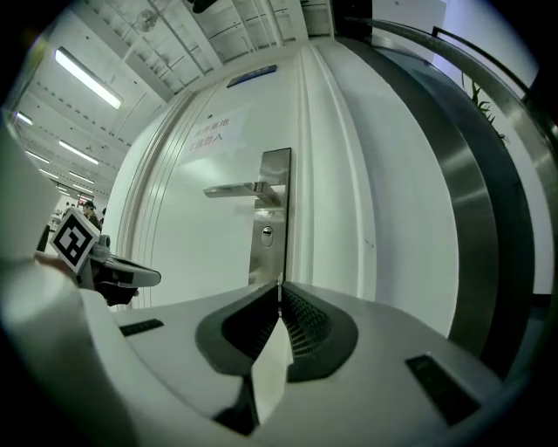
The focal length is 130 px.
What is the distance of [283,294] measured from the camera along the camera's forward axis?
9.7 centimetres

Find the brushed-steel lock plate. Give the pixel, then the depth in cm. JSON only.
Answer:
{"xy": [277, 170], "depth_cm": 28.4}

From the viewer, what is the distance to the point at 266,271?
235 mm

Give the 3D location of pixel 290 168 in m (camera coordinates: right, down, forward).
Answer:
(0.023, -0.114, 0.278)

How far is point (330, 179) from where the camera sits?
20.5cm

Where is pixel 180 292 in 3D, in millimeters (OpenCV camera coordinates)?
(-284, 205, 292)

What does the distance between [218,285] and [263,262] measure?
0.130 m

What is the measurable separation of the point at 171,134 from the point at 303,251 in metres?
1.025

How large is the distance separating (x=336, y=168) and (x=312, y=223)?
0.337 feet

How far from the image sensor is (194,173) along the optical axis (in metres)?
0.387

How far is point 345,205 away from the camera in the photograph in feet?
0.603

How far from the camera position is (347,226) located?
0.177 m

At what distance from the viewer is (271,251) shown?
0.240 meters

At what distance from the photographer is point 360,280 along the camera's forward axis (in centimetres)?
15.1

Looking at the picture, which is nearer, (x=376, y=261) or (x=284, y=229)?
(x=376, y=261)

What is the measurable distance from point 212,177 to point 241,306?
378 mm

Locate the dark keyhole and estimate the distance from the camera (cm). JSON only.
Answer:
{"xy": [268, 232], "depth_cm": 25.1}

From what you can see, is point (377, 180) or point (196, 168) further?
point (196, 168)
